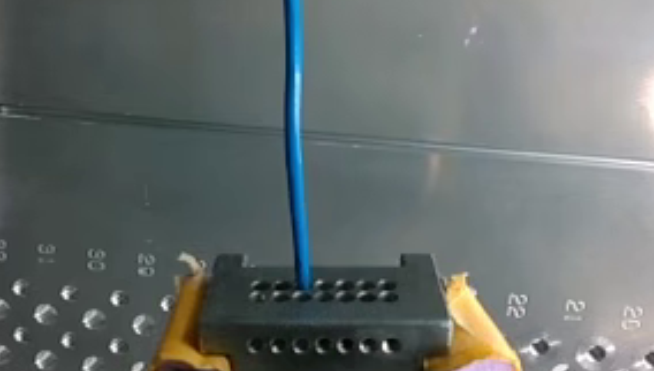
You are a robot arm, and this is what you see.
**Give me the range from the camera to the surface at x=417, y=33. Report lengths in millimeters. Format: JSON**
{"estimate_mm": 238}

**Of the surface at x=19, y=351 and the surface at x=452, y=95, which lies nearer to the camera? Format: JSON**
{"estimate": "surface at x=452, y=95"}

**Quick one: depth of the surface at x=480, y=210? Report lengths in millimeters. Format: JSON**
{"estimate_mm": 248}

